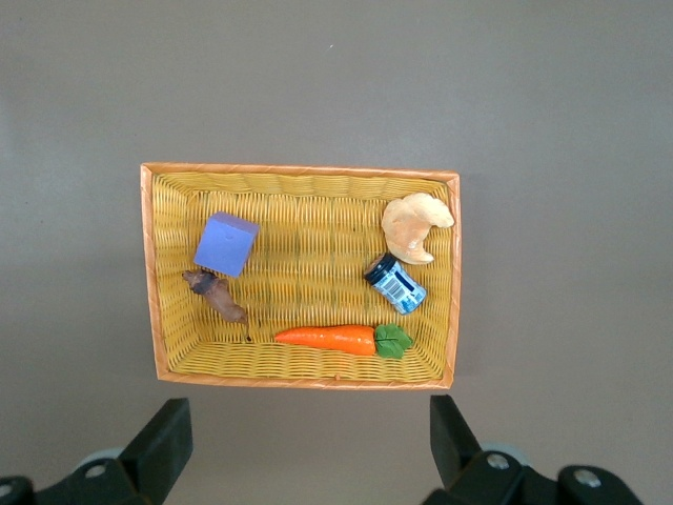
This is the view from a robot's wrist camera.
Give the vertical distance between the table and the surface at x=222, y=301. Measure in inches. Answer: 2.1
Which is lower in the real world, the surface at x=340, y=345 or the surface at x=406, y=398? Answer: surface at x=406, y=398
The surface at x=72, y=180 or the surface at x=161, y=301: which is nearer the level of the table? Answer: surface at x=72, y=180
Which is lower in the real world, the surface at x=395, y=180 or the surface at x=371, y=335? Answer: surface at x=371, y=335
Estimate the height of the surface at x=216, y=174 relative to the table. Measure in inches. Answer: 2.3
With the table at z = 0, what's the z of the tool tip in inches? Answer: 16.4
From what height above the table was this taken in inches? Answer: 22.5
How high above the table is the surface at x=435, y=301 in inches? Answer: 1.2
